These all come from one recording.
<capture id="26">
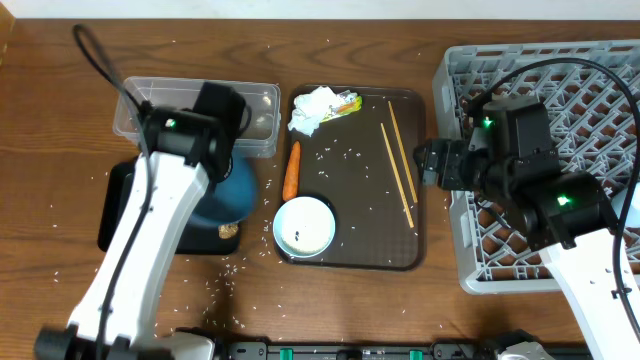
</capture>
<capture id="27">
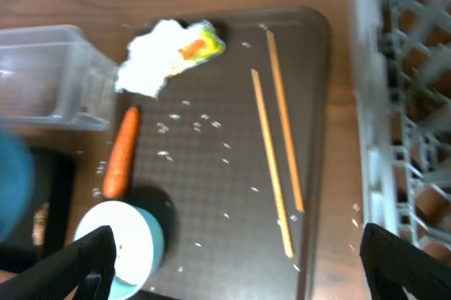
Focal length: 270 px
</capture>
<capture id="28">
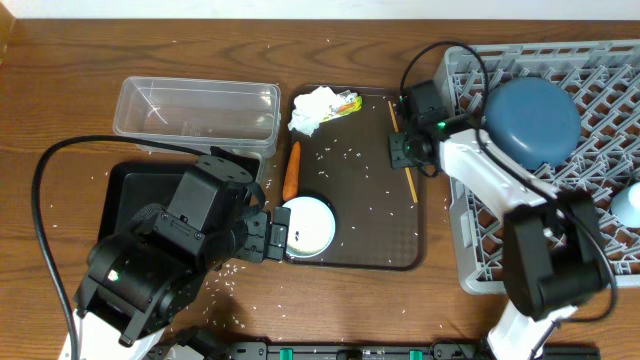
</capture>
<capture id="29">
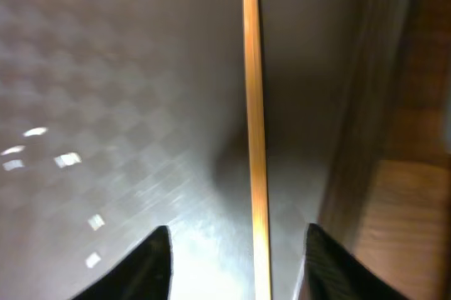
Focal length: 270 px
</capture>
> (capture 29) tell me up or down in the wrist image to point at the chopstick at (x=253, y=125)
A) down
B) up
B) up
